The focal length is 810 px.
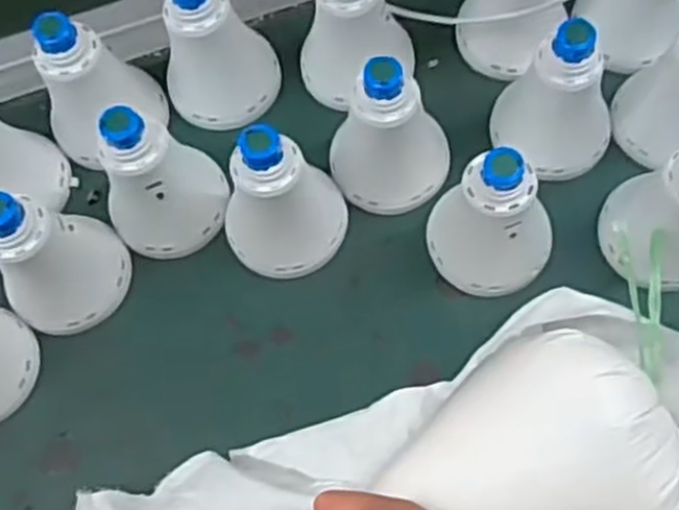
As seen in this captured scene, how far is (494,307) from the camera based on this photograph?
412mm

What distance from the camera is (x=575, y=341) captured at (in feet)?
1.106

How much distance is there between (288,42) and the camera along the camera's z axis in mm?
488

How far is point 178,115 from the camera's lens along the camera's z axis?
48.1 cm

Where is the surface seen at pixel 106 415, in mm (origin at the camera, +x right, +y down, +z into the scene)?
(-119, 82, 416)

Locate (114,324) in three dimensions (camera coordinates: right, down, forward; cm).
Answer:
(-11.9, 3.7, 43.3)

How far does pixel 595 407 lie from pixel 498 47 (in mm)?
230

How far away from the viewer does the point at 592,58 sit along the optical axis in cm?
38.9

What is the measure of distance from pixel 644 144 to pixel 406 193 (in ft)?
0.434

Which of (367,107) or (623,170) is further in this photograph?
(623,170)

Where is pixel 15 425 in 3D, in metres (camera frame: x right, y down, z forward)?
(-0.166, 0.087, 0.419)

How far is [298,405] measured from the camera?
406 mm

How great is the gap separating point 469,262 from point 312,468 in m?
0.133

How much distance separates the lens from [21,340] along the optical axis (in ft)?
1.377

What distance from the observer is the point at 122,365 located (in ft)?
1.393

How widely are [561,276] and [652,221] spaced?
53 millimetres

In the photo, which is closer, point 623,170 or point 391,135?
point 391,135

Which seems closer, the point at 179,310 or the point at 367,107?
the point at 367,107

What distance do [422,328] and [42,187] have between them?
219mm

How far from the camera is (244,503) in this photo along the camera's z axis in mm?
368

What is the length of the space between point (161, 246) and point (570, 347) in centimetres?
22.3
